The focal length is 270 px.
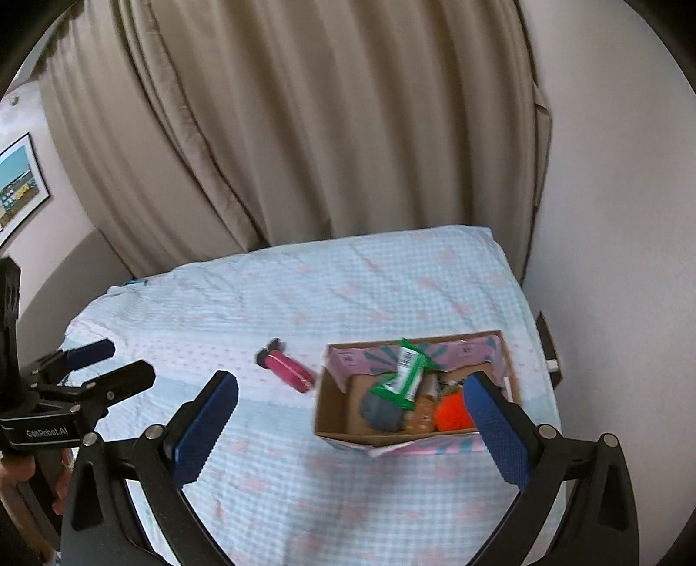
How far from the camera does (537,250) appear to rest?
687 millimetres

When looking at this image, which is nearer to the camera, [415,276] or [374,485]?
[374,485]

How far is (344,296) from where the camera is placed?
0.690 metres

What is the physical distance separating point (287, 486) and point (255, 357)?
1.061 feet

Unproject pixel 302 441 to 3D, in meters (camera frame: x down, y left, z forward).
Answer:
(0.273, 0.085, 0.456)

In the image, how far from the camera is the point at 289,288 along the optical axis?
0.770 metres

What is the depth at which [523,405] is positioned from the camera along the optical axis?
0.372m

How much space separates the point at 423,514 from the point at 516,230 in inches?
33.20

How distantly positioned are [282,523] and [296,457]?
0.458 feet

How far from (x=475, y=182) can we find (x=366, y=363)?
686 mm

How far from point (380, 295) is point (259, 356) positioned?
1.089 ft

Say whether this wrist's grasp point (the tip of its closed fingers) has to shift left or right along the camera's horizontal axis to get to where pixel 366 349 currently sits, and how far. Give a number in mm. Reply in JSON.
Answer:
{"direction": "right", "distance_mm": 31}

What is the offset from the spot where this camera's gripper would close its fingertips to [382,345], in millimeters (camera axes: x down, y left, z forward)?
(44, -58, 325)

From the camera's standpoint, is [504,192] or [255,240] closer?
[504,192]

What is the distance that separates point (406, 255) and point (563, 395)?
592 mm

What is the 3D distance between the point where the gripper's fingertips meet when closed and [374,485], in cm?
36.1

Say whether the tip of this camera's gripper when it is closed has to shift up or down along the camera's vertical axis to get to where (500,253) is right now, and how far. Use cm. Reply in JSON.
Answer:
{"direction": "up", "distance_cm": 16.0}

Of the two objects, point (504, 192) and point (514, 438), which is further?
point (504, 192)

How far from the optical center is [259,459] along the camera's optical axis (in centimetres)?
44.2

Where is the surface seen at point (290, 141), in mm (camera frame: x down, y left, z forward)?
(-508, 185, 749)

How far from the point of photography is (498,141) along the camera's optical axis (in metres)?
0.599

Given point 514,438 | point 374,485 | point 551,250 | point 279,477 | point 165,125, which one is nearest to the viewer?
point 514,438

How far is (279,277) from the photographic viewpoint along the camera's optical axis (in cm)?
80.6

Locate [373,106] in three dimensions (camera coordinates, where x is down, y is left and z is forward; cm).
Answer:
(-52.7, -7.3, 59.8)

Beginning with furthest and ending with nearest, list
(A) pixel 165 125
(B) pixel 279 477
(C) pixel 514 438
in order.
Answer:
(A) pixel 165 125
(B) pixel 279 477
(C) pixel 514 438

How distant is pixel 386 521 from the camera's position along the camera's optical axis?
31.0 centimetres

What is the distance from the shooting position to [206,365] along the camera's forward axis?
0.653 meters
